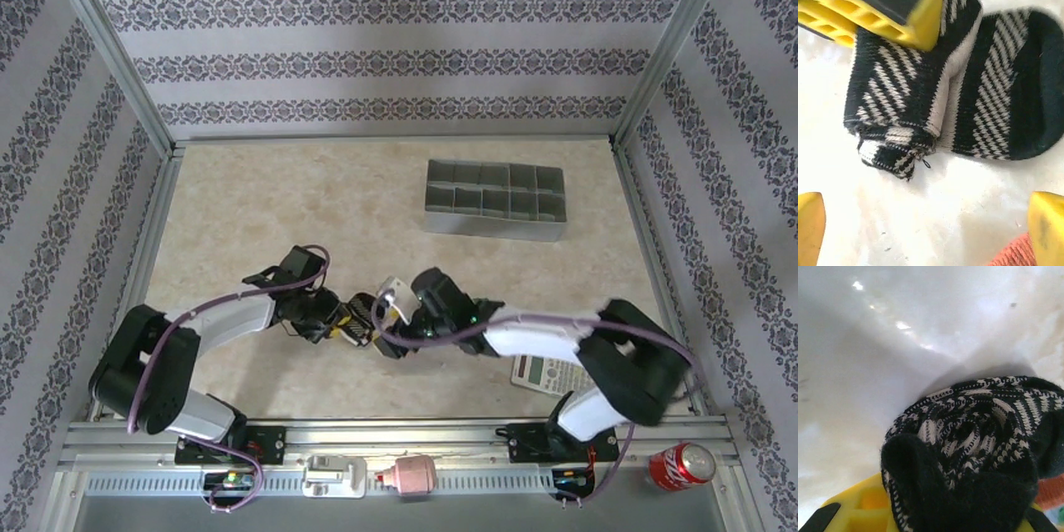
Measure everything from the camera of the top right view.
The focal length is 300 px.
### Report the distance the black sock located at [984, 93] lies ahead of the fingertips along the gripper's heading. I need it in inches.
2.8

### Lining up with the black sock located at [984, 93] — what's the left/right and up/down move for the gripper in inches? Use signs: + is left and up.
(-1.2, 0.3)

